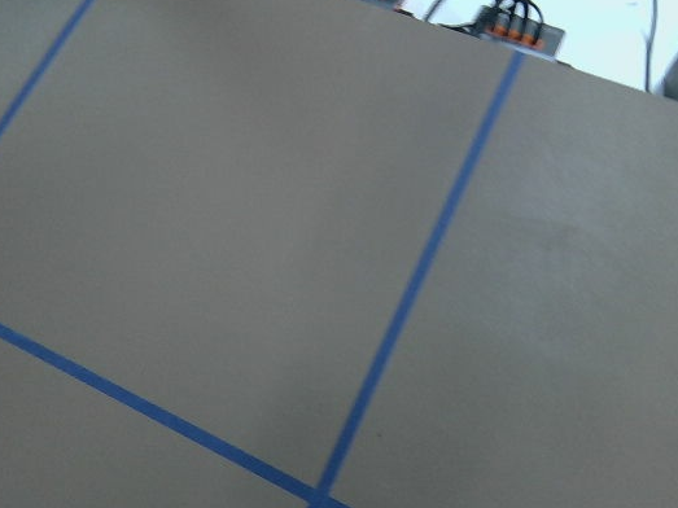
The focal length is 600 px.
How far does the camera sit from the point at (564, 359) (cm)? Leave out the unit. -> 43.2
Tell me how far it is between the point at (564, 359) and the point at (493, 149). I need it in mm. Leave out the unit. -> 177
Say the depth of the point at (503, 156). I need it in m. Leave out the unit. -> 0.490
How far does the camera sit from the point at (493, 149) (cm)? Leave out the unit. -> 49.3
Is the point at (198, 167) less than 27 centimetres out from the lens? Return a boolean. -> false
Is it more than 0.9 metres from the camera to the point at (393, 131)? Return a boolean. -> false
